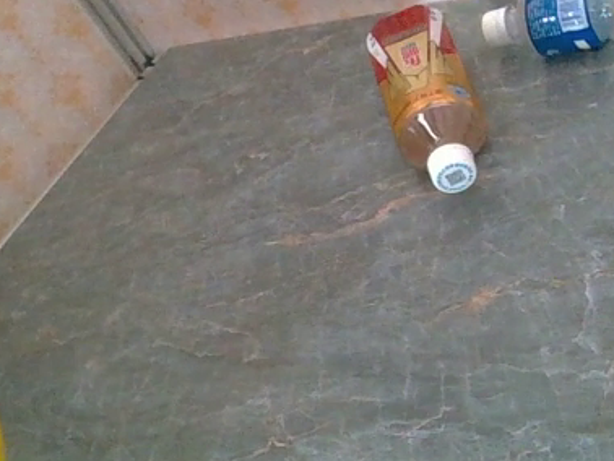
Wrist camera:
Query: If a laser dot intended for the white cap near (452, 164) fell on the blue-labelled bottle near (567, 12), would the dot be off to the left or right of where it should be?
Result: right
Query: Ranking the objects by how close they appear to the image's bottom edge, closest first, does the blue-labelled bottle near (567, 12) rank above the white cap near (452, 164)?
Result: no
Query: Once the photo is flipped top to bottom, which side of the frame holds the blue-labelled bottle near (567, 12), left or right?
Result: right
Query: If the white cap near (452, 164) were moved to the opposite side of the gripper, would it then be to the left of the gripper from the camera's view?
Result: yes
